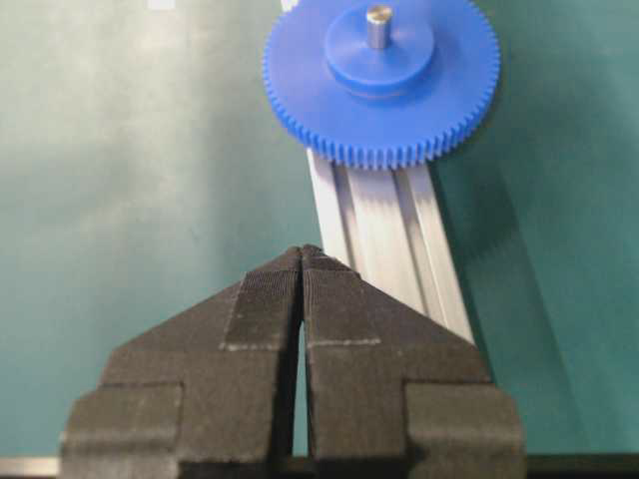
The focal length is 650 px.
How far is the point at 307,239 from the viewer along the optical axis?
0.347 m

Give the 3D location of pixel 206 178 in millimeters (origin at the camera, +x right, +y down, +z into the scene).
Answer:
(-63, -41, 372)

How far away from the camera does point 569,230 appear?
338mm

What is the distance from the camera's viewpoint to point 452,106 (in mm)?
314

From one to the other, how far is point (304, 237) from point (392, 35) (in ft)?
0.369

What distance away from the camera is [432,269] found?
32.3cm

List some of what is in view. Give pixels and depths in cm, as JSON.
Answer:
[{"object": "metal pin", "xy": [377, 26], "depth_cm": 30.6}]

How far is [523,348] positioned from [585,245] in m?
0.066

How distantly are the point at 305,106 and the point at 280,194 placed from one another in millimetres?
60

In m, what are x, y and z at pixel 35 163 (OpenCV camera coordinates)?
(-0.167, -0.051, 0.388)

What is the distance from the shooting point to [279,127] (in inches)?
15.08

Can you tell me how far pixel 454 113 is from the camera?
1.025 ft

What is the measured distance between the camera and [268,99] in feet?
1.288

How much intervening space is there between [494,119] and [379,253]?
11.2 centimetres

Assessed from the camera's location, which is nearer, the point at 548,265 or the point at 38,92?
the point at 548,265

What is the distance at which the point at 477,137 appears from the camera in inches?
14.45

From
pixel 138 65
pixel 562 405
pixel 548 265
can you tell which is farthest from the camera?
pixel 138 65

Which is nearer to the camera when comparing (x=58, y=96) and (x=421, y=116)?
(x=421, y=116)
